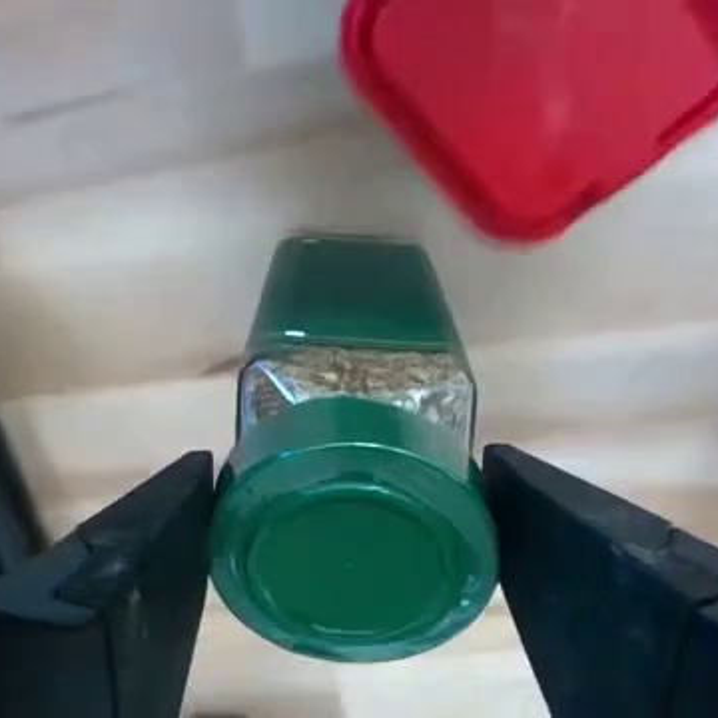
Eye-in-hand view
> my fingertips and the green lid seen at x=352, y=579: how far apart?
2 centimeters, roughly.
